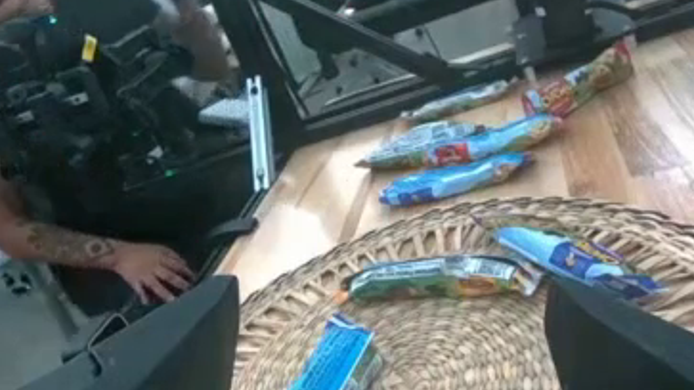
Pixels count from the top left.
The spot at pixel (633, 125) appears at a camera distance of 51.6 cm.
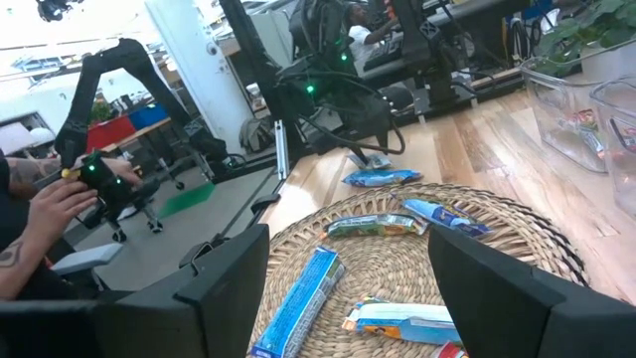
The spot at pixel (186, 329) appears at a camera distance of 5.2 cm.
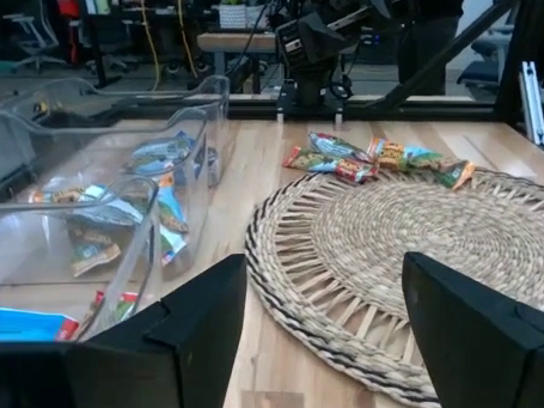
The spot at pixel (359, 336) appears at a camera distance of 27.4 cm.
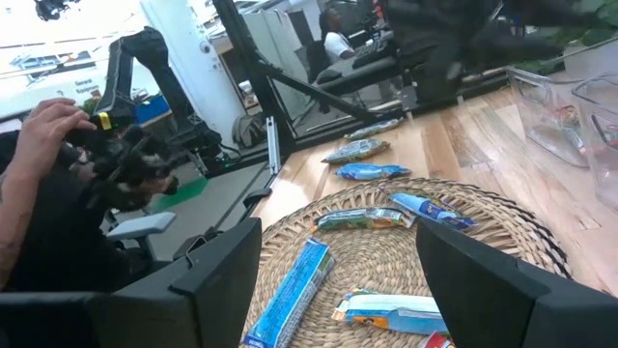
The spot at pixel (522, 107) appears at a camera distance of 42.1 cm.
